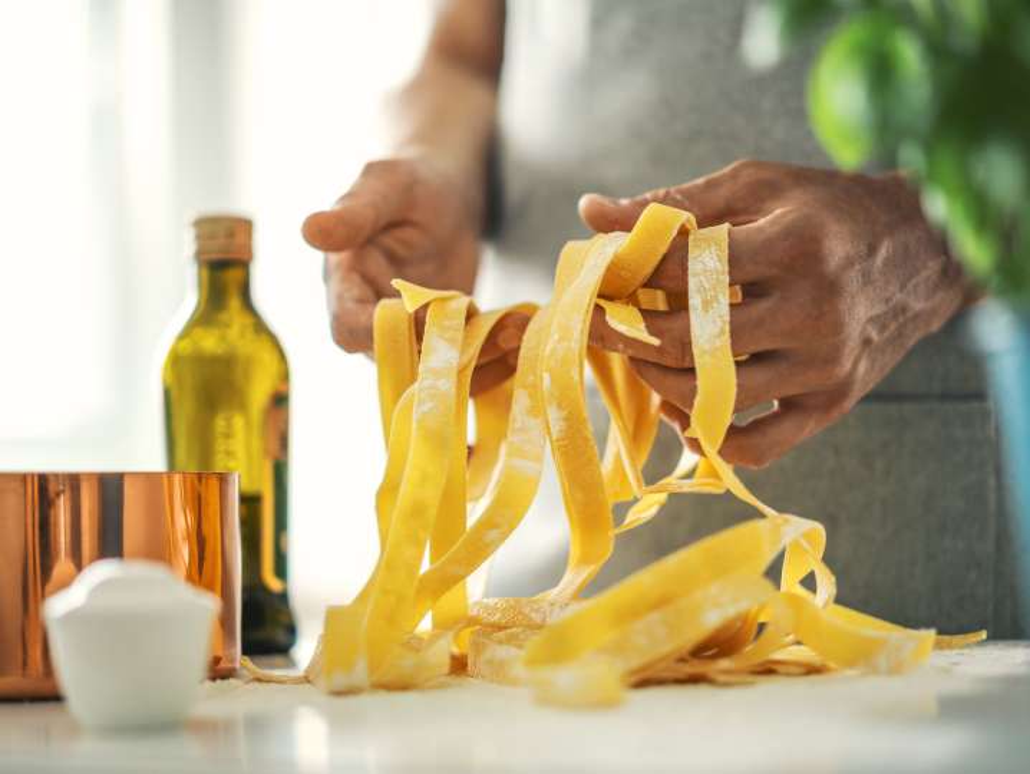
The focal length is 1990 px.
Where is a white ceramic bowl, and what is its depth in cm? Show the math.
Position in the image: (129, 644)
Edges: (125, 728), (135, 560)
Size in pixels = √((135 - 125)² + (728 - 560)²) = 168 px
Real size ≈ 6.8 cm
Distance from the camera = focal length · real size / size in pixels = 1990 · 6.8 / 168 = 80.5 cm
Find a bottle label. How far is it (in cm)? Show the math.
Position in the image: (276, 491)
Edges: (273, 590), (280, 387)
Size in pixels = √((280 - 273)² + (590 - 387)²) = 203 px
Real size ≈ 12.9 cm
Distance from the camera = focal length · real size / size in pixels = 1990 · 12.9 / 203 = 126.5 cm
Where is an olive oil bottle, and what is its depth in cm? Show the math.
Position in the image: (235, 418)
Edges: (205, 220), (270, 651)
Size in pixels = √((270 - 205)² + (651 - 220)²) = 436 px
Real size ≈ 27.4 cm
Distance from the camera = focal length · real size / size in pixels = 1990 · 27.4 / 436 = 125.1 cm
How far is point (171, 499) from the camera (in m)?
0.929
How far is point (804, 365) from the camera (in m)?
1.127
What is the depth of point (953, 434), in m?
1.328
